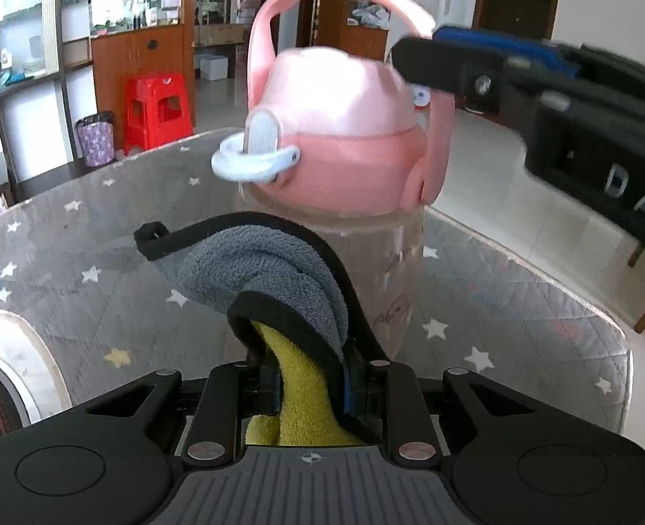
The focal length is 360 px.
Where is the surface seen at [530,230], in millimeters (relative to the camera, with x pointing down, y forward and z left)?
(-197, 1951, -1292)

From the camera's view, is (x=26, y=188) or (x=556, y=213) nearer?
(x=26, y=188)

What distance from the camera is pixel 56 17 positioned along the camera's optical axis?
3.415ft

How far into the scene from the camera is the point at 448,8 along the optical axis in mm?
3154

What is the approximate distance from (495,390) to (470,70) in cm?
9.4

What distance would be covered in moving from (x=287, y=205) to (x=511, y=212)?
2.325 m

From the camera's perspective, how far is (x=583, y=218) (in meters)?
2.238

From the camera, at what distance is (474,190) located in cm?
224.9

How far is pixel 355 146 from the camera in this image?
14.0 cm

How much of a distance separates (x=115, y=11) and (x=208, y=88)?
1.924 meters

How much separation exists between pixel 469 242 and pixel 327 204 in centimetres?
30.9

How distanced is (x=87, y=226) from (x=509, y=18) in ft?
16.003

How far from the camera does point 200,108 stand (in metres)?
2.893

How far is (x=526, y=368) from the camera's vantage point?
0.265 meters

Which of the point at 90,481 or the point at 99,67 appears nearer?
the point at 90,481

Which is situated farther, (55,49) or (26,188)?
(26,188)

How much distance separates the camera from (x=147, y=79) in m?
1.726

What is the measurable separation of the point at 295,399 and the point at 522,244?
2.067 m

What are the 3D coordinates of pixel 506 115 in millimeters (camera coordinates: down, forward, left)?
(-43, 89, -55)

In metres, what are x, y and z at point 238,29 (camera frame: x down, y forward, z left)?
(-2.956, 3.761, 1.042)

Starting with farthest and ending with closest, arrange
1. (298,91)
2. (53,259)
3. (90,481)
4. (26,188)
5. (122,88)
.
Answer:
(122,88), (26,188), (53,259), (298,91), (90,481)

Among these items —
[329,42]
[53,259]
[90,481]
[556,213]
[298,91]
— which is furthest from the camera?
[329,42]

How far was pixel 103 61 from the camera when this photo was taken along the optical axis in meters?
1.629
